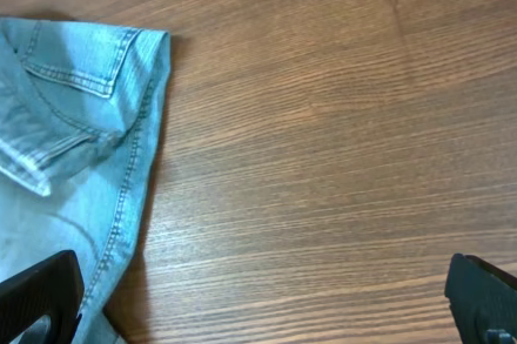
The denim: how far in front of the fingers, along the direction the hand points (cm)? 23.4 cm.
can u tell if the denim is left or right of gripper Left.
